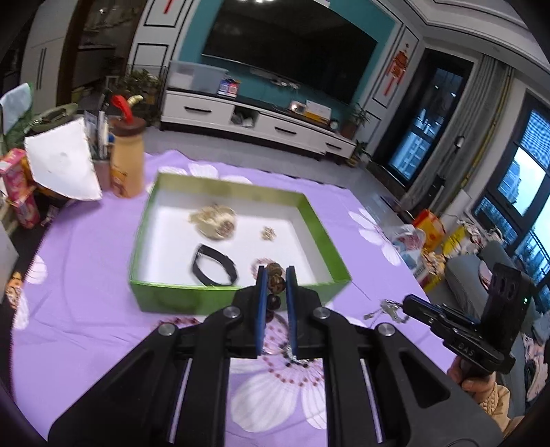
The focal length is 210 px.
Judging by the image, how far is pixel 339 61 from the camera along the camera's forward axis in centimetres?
169.3

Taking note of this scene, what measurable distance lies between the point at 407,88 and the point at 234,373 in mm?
3280

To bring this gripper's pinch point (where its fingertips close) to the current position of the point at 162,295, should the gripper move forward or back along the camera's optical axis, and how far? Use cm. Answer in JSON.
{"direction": "forward", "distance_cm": 5.4}

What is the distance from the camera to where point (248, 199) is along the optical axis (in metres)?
0.386

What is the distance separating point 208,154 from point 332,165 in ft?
4.838

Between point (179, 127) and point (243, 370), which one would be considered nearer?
point (243, 370)

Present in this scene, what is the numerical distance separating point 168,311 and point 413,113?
3.400 m

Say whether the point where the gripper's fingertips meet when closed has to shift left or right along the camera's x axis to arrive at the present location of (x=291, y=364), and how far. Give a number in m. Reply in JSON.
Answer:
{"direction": "right", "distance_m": 0.022}

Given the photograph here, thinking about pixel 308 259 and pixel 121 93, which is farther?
pixel 121 93

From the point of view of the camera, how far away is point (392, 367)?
4.7cm

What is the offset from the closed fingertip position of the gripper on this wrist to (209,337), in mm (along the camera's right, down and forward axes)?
(-23, 8, -66)

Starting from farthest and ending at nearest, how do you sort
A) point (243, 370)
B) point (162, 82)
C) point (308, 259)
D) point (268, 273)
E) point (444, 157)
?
point (444, 157), point (162, 82), point (308, 259), point (243, 370), point (268, 273)

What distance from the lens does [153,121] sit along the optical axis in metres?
1.533

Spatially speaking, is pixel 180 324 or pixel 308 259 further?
pixel 308 259

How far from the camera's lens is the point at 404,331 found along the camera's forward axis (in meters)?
0.314

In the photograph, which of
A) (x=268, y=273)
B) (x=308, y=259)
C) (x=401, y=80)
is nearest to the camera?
(x=268, y=273)

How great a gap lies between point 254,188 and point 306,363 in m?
0.294

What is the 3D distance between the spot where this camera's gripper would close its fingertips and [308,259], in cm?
25.4

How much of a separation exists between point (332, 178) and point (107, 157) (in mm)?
1972

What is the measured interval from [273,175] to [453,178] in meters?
2.165

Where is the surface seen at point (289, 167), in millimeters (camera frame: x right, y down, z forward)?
(131, -452, 1847)

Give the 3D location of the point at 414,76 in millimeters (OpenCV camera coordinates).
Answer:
(1888, -1915, 1910)

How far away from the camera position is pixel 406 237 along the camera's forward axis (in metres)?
1.093

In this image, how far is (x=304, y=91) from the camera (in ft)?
6.328

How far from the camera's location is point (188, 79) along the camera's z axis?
133.0cm

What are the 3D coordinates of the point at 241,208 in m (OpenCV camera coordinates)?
(-0.062, -0.017, 0.395)

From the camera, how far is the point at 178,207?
0.354 m
